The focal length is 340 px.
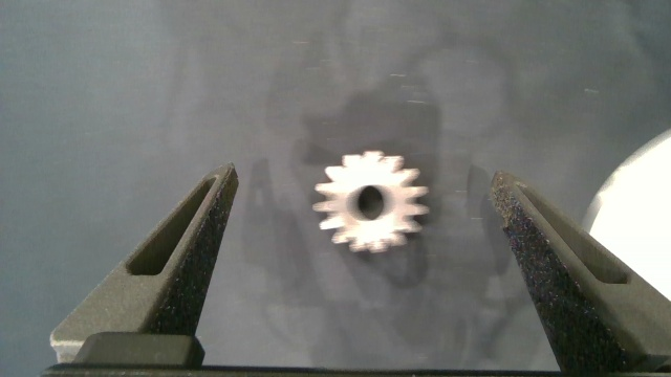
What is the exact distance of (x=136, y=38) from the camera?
0.506 ft

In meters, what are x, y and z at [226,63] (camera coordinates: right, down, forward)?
(-0.049, -0.057, 0.154)

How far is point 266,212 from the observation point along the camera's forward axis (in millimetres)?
166

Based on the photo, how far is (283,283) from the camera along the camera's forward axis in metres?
0.17

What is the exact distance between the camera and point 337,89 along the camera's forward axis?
0.15 m

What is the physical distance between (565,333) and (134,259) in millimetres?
105

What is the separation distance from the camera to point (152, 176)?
167 millimetres

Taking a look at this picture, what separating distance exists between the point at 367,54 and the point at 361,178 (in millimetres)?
56

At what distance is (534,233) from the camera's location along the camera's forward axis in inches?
3.75

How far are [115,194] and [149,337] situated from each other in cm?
13.5

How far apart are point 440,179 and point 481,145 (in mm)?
24

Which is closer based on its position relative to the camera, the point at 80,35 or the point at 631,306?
the point at 631,306

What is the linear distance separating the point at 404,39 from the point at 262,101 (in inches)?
2.69

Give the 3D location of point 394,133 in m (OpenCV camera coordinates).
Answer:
(0.027, -0.025, 0.155)

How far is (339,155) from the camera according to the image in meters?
0.16

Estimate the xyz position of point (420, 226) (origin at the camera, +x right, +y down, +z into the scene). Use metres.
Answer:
(0.041, 0.018, 0.162)

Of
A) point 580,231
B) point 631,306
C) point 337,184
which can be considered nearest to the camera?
point 631,306

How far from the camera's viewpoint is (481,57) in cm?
14.6

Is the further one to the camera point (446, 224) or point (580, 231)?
point (446, 224)

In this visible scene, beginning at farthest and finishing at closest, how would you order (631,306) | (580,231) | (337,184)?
(337,184)
(580,231)
(631,306)

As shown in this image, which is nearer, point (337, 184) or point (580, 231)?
point (580, 231)

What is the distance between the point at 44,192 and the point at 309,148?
0.457 ft

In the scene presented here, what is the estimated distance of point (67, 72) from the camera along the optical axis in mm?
159
